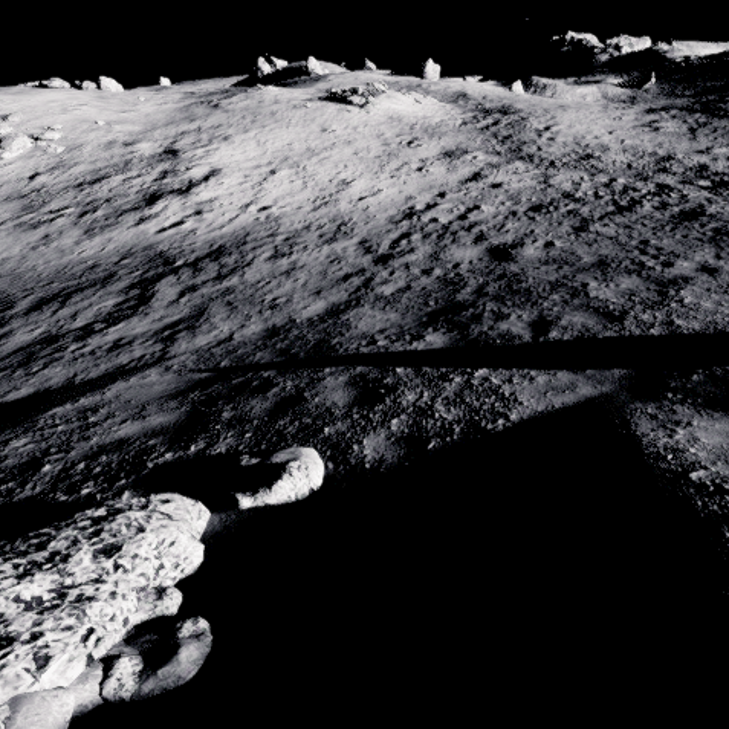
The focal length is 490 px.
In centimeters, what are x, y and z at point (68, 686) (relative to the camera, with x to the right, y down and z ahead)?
(-130, 142, 208)

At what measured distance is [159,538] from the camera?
9.97 feet

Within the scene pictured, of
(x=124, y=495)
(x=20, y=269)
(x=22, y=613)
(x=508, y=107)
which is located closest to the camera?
(x=22, y=613)

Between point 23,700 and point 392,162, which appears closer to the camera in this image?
point 23,700

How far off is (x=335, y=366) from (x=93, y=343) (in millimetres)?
6272

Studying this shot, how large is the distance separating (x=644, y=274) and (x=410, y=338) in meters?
4.98

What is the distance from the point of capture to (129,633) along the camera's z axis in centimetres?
246

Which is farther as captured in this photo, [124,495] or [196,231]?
[196,231]

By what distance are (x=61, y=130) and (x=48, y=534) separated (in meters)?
34.6

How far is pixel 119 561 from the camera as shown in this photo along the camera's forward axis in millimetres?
2790

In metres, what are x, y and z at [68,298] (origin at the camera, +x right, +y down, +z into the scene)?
(-7.83, -1.67, 13.53)

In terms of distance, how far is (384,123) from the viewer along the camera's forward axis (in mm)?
35125

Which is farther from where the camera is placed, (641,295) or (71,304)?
(71,304)

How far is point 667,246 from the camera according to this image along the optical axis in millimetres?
11145

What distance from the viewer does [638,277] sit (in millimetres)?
9165

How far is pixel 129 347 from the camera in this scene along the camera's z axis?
32.9ft

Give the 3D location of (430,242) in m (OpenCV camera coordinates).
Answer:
(1.94, -3.48, 14.56)

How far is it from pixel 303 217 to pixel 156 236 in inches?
205

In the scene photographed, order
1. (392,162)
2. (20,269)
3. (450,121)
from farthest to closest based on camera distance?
(450,121), (392,162), (20,269)

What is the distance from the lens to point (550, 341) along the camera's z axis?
687cm

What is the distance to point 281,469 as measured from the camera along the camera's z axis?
3.99 meters

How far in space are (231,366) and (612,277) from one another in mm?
7199

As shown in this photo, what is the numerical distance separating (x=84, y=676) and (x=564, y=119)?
41.0 m
